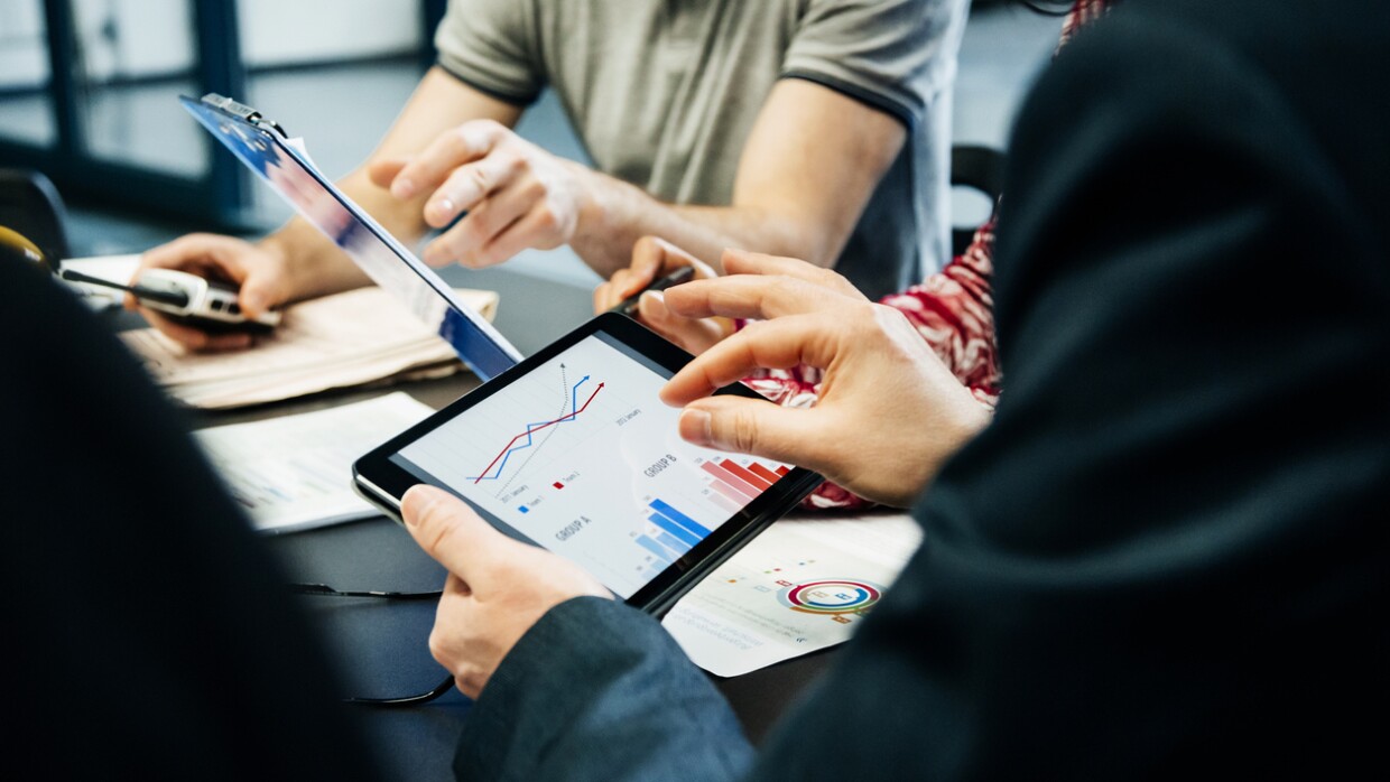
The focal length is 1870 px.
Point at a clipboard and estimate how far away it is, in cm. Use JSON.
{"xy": [352, 230], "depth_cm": 113.5}
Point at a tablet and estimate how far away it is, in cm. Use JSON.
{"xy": [591, 467], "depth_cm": 100.6}
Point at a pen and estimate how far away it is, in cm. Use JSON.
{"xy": [654, 285], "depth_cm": 119.3}
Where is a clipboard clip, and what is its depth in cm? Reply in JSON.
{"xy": [242, 113], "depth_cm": 113.4}
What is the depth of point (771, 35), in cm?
162.7
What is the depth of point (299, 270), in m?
1.498
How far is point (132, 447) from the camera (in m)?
0.592
